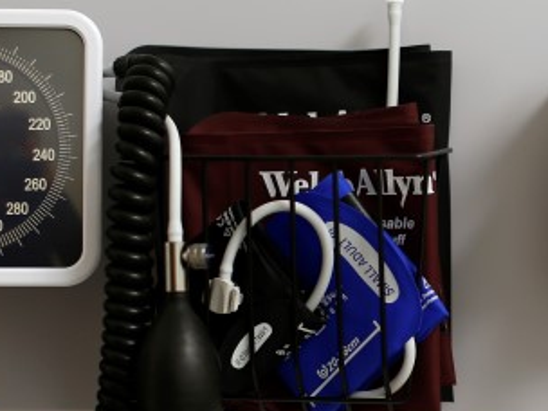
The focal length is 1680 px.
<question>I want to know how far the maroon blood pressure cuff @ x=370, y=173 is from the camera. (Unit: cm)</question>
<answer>The maroon blood pressure cuff @ x=370, y=173 sits about 102.3 centimeters away.</answer>
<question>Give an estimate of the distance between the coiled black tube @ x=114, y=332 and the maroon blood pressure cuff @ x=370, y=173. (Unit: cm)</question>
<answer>Approximately 18.1 centimeters.</answer>
